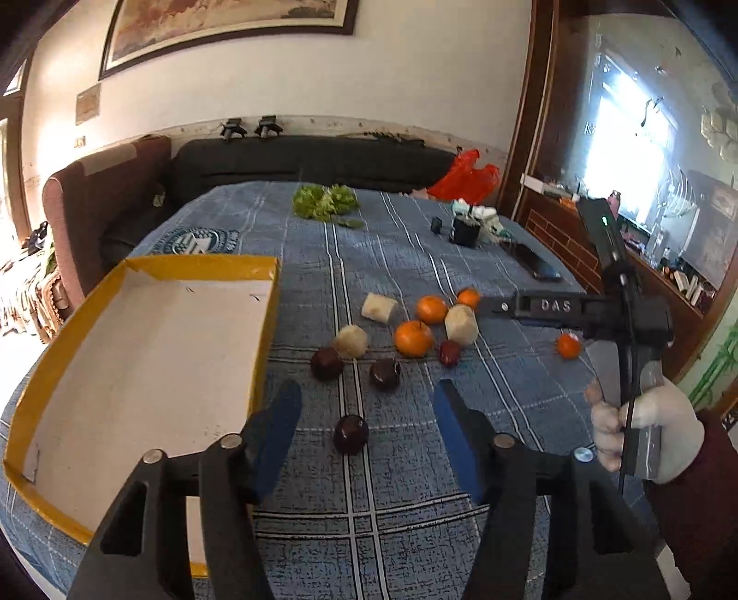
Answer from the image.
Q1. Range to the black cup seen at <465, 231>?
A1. 50.6 cm

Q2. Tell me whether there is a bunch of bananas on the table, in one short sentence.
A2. No, there are no bananas on the table.

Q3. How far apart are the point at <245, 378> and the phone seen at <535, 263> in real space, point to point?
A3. 54.2 cm

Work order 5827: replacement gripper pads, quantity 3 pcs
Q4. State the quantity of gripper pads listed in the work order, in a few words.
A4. 3 pcs

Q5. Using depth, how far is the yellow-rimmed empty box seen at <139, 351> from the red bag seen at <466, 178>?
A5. 131.9 cm

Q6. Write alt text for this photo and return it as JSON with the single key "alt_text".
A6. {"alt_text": "A table with a blue checked cloth holds small orange fruits, dark round items, pale chunks and a shallow yellow-rimmed box, while a gloved hand holds a black gripper at the right."}

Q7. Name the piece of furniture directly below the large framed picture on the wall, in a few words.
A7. The dark sofa

